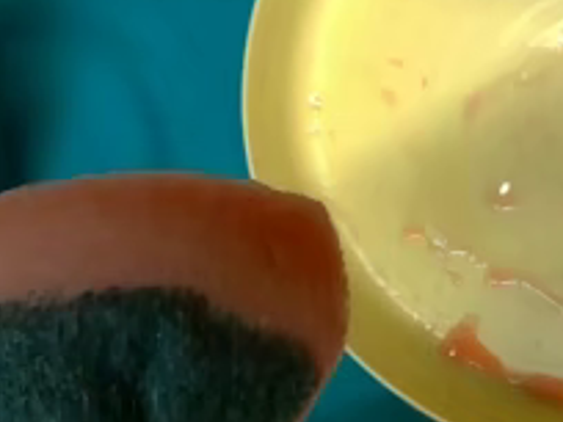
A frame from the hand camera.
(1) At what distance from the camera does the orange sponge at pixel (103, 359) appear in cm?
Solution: 7.8 centimeters
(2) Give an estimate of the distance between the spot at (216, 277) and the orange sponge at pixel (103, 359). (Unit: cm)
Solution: 1.3 centimeters
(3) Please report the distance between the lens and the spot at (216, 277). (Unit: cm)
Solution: 8.4 centimeters
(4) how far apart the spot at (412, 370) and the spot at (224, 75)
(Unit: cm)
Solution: 11.0 centimeters
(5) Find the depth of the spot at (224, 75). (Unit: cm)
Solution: 29.7 centimeters
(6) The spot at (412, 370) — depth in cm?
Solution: 27.0 centimeters
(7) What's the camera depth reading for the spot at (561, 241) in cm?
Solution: 25.7 centimeters
